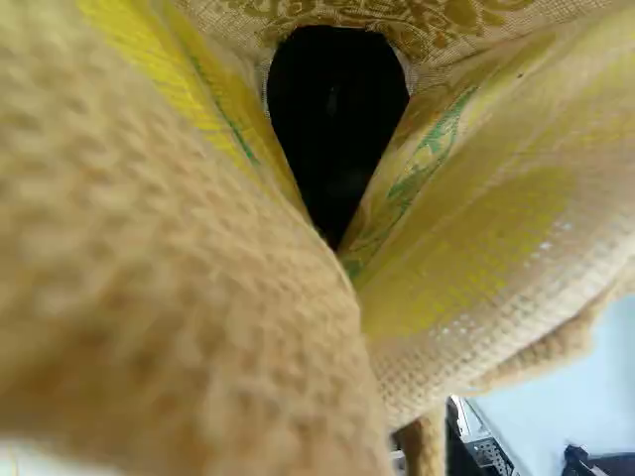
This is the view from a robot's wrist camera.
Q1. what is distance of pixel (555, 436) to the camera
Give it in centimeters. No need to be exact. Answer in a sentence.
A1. In this image, the depth of pixel (555, 436) is roughly 80 cm.

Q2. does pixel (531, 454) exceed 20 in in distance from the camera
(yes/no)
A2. yes

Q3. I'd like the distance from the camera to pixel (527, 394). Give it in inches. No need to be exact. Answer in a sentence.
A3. Along the camera's viewing axis, pixel (527, 394) is 31 in out.

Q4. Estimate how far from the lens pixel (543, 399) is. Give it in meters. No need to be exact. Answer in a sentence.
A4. Along the camera's viewing axis, pixel (543, 399) is 0.79 m out.

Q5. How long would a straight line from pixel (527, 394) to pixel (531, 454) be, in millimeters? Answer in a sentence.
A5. Going straight from pixel (527, 394) to pixel (531, 454) covers 234 mm.

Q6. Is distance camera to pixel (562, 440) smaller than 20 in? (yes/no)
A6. no

